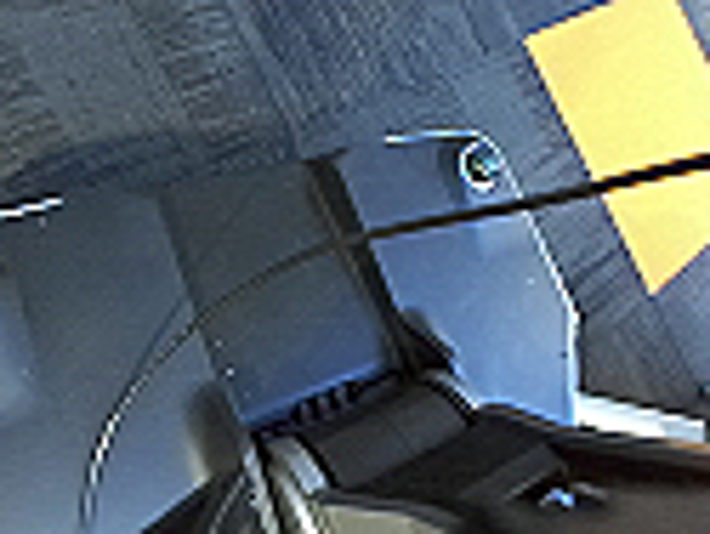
<question>Work out how far the point at (519, 82) is from the camera's viewpoint.</question>
<answer>approx. 1.091 m</answer>
<question>How far are the point at (213, 343) and the point at (224, 372) from each other?</question>
<answer>approx. 0.027 m</answer>
<question>Compute the depth of the point at (224, 457) in camera coordinates.</question>
<answer>approx. 0.390 m</answer>
<question>How far is the point at (224, 372) from where the picture was taken?</question>
<answer>approx. 0.431 m</answer>
<question>Looking at this photo, would you say the point at (565, 320) is nearer to the camera than the point at (88, 48)?</question>
<answer>yes</answer>
